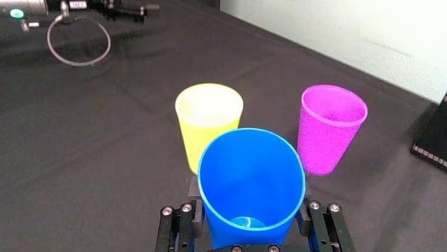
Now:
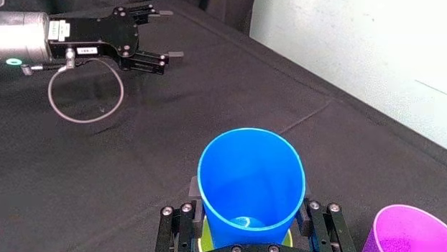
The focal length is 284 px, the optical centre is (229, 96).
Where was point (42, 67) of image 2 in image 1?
[38, 23]
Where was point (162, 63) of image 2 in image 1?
[141, 13]
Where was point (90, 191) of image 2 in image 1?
[89, 115]
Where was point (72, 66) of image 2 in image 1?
[66, 15]
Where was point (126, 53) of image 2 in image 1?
[111, 5]
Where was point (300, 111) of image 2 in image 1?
[262, 59]
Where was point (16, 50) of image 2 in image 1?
[19, 2]
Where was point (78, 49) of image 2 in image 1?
[70, 3]
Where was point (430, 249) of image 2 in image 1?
[345, 115]
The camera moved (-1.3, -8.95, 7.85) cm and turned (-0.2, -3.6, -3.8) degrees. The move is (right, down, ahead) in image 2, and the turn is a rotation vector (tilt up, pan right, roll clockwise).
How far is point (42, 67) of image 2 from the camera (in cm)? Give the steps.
In image 1: (38, 23)
Lens distortion: small
Corrected for the turn = (38, 23) rotated by (0.2, 3.6, 3.8) degrees = (68, 13)
Disparity in y = 13 - 67 = -54 px
Pixels from centre = 13 - 96 = -83 px
Depth = (focal length * move down - pixels from centre * move ahead) / disparity = (284 * (-8.95) - (-83) * 7.85) / (-54) = (-2541.8 - (-651.55)) / (-54) = -1890.25 / (-54) = 35.0 cm
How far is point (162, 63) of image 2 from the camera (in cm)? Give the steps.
In image 1: (141, 13)
Lens distortion: small
Corrected for the turn = (141, 13) rotated by (0.2, 3.6, 3.8) degrees = (166, 8)
Disparity in y = 8 - 63 = -55 px
Pixels from centre = 8 - 96 = -88 px
Depth = (focal length * move down - pixels from centre * move ahead) / disparity = (284 * (-8.95) - (-88) * 7.85) / (-55) = (-2541.8 - (-690.8)) / (-55) = -1851 / (-55) = 33.7 cm
